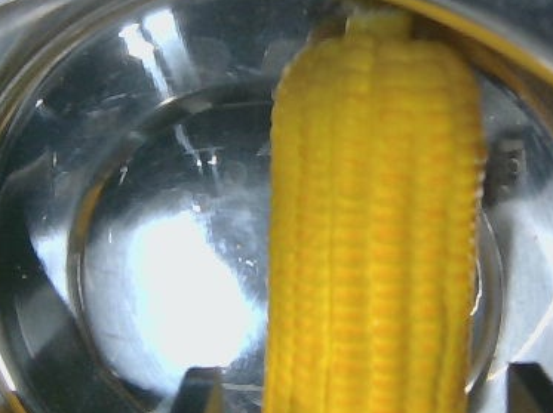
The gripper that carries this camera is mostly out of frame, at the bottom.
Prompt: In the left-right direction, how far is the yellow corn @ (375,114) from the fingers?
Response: 0.002 meters right.

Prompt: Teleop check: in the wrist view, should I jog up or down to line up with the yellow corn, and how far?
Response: 0.066 meters up.

